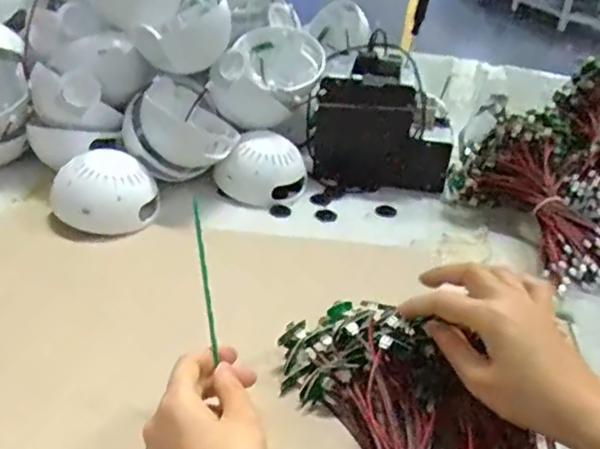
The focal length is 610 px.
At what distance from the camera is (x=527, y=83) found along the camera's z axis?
1389 mm

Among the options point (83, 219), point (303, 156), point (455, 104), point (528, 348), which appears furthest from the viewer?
point (455, 104)

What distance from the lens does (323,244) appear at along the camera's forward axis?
2.234 ft

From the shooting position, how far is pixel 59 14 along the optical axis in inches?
26.42

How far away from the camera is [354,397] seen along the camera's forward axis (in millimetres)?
467

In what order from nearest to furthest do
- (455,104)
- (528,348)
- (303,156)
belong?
(528,348)
(303,156)
(455,104)

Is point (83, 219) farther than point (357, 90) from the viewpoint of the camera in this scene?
No

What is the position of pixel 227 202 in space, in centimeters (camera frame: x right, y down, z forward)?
(-8.5, -2.5, 72.0)

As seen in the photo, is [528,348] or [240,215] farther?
[240,215]

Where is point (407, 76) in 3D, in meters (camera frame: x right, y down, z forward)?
(0.131, -0.180, 0.746)

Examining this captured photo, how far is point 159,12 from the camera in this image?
73.2 cm

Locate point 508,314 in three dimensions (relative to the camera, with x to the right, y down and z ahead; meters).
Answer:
(0.138, 0.060, 0.406)

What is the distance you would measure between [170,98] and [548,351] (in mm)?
513

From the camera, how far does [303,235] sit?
703mm

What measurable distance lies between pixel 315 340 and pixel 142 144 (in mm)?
324

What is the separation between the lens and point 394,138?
0.767 metres

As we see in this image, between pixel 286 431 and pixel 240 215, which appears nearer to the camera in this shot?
pixel 286 431

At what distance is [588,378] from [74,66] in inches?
23.27

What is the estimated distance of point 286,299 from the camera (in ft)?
2.263

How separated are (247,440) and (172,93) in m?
0.463

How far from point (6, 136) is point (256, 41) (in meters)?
0.326

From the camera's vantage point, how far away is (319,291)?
26.90 inches

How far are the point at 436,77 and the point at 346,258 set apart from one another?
0.739m
